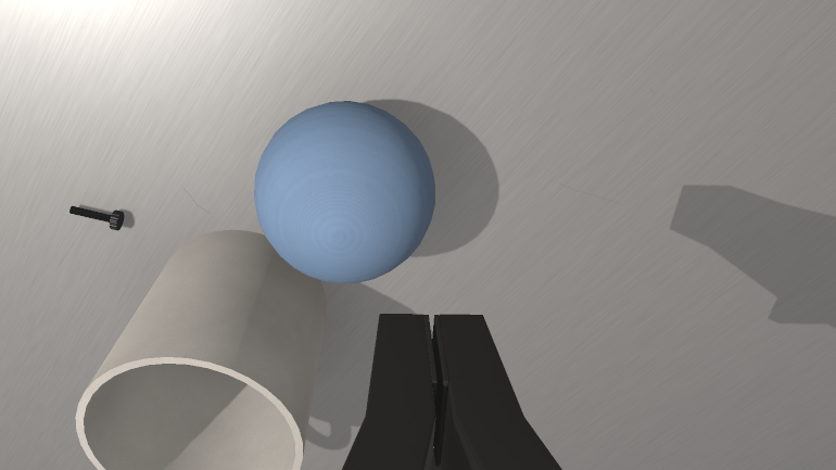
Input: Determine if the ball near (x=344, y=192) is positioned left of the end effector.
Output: yes
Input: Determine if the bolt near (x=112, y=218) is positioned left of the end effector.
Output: yes
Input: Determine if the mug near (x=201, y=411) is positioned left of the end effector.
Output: yes
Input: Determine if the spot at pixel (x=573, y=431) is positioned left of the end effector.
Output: no
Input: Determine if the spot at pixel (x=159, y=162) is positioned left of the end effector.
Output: yes
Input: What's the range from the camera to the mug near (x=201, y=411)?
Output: Close to 29.3cm.
